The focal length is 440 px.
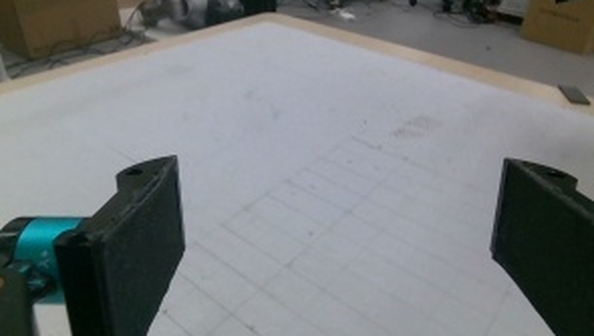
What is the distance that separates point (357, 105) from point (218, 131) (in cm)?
13.0

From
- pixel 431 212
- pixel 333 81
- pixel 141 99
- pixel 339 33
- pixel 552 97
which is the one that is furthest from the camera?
pixel 339 33

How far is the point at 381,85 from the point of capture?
435 millimetres

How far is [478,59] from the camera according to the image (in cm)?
254.7

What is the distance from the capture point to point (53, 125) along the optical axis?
0.34 metres

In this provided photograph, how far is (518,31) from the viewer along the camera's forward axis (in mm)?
3058

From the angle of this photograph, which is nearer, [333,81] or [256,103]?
[256,103]

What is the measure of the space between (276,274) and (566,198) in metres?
0.17

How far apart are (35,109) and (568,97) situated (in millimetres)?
534

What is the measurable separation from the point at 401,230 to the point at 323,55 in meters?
0.29

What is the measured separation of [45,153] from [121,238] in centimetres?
27.9

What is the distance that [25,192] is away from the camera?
26.8 centimetres

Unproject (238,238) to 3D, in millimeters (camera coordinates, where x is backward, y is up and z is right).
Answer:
(-245, -39, -33)

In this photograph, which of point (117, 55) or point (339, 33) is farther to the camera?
point (339, 33)

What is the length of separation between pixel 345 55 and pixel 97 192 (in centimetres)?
32.8

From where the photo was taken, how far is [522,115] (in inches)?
15.62

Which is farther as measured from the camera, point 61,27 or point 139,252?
point 61,27

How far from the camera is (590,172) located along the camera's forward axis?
12.74 inches

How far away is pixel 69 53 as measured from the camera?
7.277 ft

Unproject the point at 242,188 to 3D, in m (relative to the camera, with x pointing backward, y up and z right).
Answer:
(-0.284, -0.013, -0.035)

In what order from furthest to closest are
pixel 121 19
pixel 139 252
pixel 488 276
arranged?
pixel 121 19
pixel 488 276
pixel 139 252

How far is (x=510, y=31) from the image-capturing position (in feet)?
10.01

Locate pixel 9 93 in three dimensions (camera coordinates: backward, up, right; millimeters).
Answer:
(-378, 65, -252)
